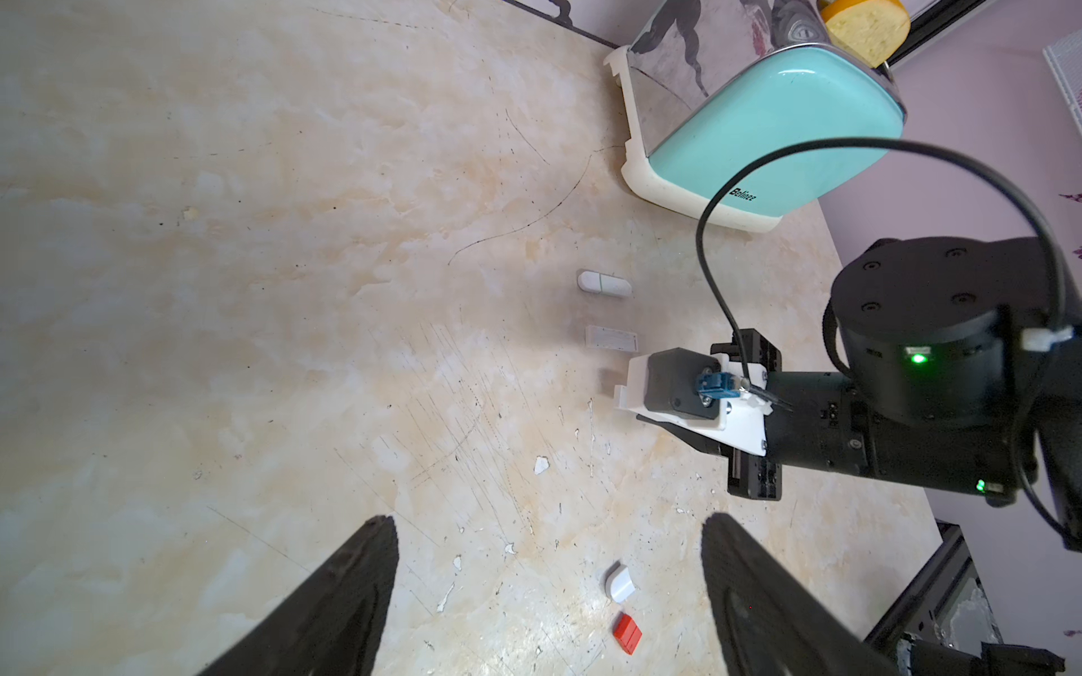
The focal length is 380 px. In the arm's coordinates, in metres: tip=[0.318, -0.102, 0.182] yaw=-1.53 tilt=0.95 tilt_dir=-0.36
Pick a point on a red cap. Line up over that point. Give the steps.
Red cap: at (628, 634)
Going straight down, the gripper lands at: (413, 506)
Gap right in the image: about 0.160 m
Gap up in the image: about -0.083 m
Image right, in the arm's axes = (cos(yaw), sin(yaw)) = (cos(-1.53), sin(-1.53)) = (0.041, -0.999)
Image up, in the arm's axes = (-sin(yaw), cos(yaw)) = (0.999, 0.041)
Move = gap right * image right + gap up * image up = 0.160 * (0.041, -0.999) + (-0.083) * (0.999, 0.041) = (-0.076, -0.163) m
Target = tip + move = (0.318, -0.102) + (-0.076, -0.163) = (0.242, -0.265) m
Length of the move = sqrt((-0.076)^2 + (-0.163)^2) = 0.180 m
Lined up before moving (within 0.02 m)? 0.180 >= 0.02, so no
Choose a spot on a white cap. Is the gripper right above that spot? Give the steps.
White cap: at (619, 582)
Going straight down, the gripper lands at: (413, 506)
Gap right in the image: about 0.154 m
Gap up in the image: about -0.052 m
Image right, in the arm's axes = (cos(yaw), sin(yaw)) = (cos(-1.53), sin(-1.53)) = (0.041, -0.999)
Image up, in the arm's axes = (-sin(yaw), cos(yaw)) = (0.999, 0.041)
Move = gap right * image right + gap up * image up = 0.154 * (0.041, -0.999) + (-0.052) * (0.999, 0.041) = (-0.046, -0.156) m
Target = tip + move = (0.318, -0.102) + (-0.046, -0.156) = (0.272, -0.258) m
Length of the move = sqrt((-0.046)^2 + (-0.156)^2) = 0.163 m
Lined up (within 0.02 m)? 0.163 >= 0.02, so no
